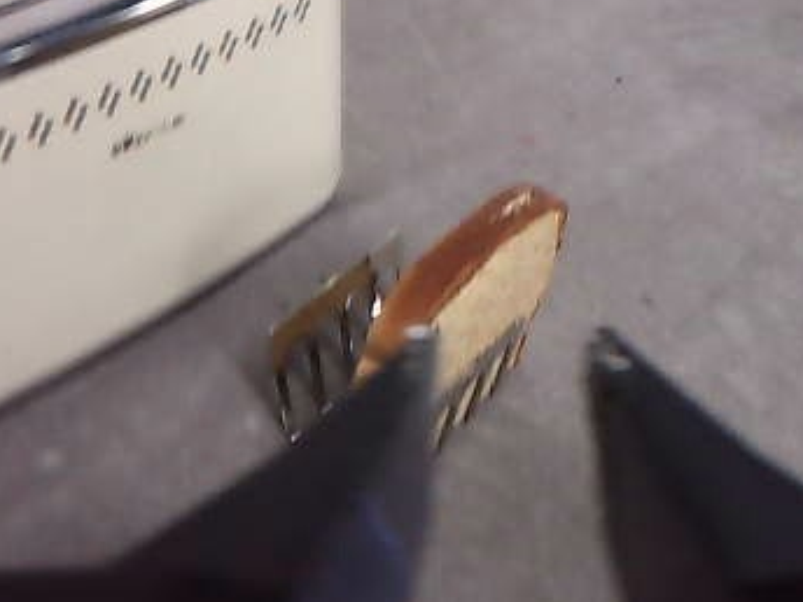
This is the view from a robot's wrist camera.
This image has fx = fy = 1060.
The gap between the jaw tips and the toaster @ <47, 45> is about twenty-nine centimetres.
